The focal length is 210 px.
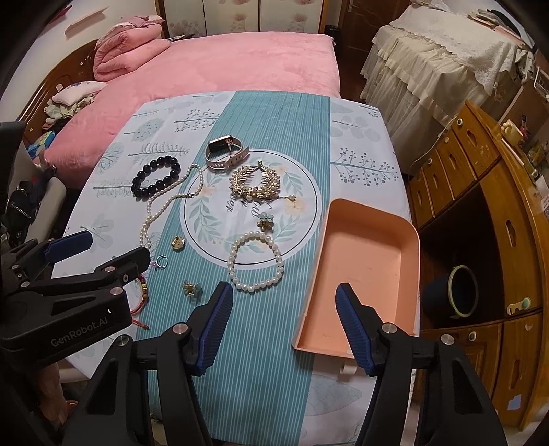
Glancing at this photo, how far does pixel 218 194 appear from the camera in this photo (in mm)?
298

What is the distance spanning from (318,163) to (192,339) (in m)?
0.319

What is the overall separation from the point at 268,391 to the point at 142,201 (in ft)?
1.097

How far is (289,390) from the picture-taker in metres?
0.197

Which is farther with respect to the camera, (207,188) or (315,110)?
(315,110)

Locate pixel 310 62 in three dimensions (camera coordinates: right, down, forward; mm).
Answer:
(135, -884, 797)

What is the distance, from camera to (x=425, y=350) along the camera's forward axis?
0.062 m

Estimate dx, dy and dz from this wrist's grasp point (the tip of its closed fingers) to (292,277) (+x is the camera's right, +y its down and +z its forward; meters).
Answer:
(0.010, 0.014, 0.124)

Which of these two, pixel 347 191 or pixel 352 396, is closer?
pixel 352 396

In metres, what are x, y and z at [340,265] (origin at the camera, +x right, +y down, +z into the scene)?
(0.072, 0.037, 0.259)

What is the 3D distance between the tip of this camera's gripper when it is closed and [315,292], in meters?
0.124

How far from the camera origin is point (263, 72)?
0.718 metres

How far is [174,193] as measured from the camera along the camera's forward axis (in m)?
0.297

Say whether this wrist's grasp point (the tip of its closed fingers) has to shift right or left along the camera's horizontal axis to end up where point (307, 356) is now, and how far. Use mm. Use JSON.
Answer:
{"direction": "right", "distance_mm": 27}

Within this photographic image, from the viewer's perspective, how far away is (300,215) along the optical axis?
0.288 m

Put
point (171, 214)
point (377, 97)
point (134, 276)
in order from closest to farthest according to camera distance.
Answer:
point (134, 276)
point (171, 214)
point (377, 97)

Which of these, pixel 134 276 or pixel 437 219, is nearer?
pixel 134 276

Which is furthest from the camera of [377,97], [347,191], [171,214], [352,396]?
[377,97]

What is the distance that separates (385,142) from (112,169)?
0.581 m

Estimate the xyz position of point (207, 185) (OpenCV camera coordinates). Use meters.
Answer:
(-0.118, -0.079, 0.304)

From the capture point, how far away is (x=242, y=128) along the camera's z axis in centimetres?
36.1

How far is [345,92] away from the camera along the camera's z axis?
1615 mm

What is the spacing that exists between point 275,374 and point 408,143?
122.3 cm

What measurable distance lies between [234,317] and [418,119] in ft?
3.842

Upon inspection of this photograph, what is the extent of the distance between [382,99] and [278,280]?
151.2cm

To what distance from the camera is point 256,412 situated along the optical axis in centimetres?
18.2

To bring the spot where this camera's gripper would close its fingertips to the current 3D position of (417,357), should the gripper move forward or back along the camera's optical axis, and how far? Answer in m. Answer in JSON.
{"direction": "back", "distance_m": 0.069}
